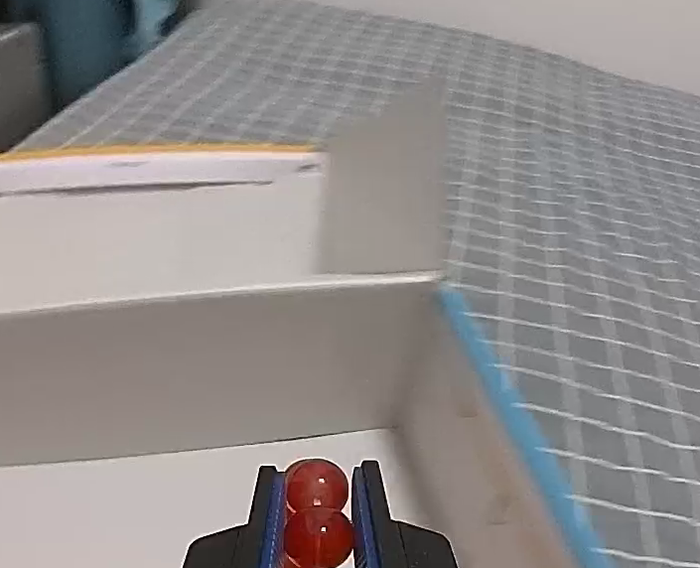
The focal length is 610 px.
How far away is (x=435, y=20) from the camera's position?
114.4cm

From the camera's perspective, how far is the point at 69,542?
0.933 feet

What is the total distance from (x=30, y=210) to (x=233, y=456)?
0.898 feet

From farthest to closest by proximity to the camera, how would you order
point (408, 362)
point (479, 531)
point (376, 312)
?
1. point (408, 362)
2. point (376, 312)
3. point (479, 531)

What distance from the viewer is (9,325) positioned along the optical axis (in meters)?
0.255

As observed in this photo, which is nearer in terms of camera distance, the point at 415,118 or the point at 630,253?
the point at 415,118

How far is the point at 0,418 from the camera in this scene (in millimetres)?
287

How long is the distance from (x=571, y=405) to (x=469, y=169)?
0.412m

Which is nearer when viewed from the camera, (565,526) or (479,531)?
(565,526)

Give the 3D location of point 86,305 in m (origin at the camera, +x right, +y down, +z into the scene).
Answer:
(-0.121, 0.008, 0.263)

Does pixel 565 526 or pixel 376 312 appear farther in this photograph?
pixel 376 312

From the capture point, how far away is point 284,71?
0.952 meters

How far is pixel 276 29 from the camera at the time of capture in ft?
3.463

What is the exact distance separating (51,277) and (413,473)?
324 mm

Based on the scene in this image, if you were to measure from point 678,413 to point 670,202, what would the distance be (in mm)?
456

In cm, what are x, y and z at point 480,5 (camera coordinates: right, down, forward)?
(26.2, -55.6, 110.8)

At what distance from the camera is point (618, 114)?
974 millimetres

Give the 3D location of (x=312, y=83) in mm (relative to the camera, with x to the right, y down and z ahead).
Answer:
(-57, -319, 934)

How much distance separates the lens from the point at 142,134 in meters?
0.742

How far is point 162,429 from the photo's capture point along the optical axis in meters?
0.329

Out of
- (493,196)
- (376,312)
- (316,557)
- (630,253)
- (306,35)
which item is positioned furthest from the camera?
(306,35)

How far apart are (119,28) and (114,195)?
60.5 cm

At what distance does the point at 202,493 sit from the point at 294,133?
0.557 metres
